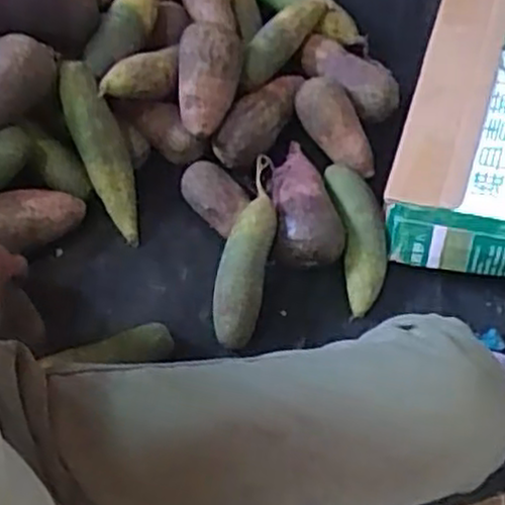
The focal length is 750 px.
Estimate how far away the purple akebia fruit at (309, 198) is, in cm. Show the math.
Edges: (297, 142), (304, 267)
True size ≈ 15.6 cm
Size in pixels = √((304 − 297)² + (267 − 142)²) = 125 px
Depth = focal length × true size ÷ size in pixels = 750 × 15.6 ÷ 125 = 93.6 cm
